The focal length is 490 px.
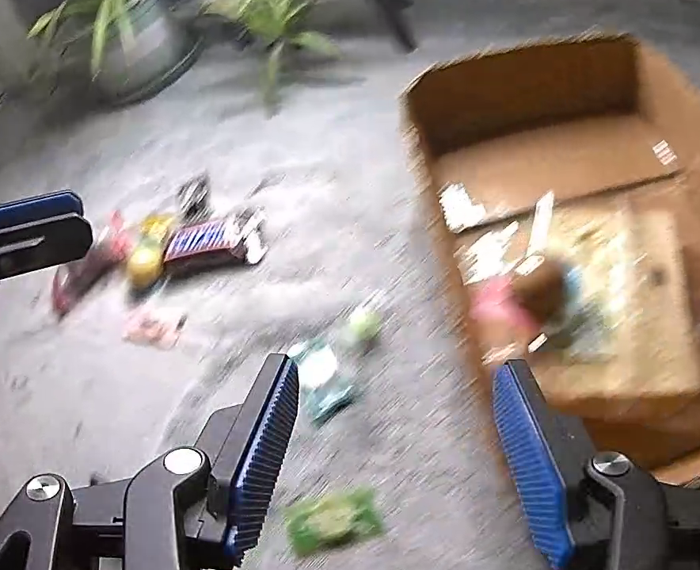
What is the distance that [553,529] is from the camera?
6.9cm

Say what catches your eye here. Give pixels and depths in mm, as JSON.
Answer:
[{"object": "blue bar", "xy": [203, 243], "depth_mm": 321}, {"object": "yellow flat pack", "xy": [633, 258], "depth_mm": 205}]

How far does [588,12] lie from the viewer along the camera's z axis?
372 millimetres

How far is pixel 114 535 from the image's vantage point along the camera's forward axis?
0.226ft

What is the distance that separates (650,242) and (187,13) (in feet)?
2.127

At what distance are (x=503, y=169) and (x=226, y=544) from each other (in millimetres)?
281

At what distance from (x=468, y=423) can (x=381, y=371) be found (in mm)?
55

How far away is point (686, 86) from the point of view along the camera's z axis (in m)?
0.217

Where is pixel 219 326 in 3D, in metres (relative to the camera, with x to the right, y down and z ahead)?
(-0.083, 0.027, 0.304)

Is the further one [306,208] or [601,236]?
[306,208]

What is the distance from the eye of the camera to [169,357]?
302mm

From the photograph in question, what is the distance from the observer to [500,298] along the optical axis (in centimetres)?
20.5

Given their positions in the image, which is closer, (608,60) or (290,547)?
(290,547)

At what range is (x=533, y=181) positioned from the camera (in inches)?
11.19

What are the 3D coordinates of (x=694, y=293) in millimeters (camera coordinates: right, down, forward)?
(185, 8, 217)

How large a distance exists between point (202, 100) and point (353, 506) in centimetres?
40.8

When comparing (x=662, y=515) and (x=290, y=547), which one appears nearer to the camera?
(x=662, y=515)

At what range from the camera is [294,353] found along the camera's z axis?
0.908 feet
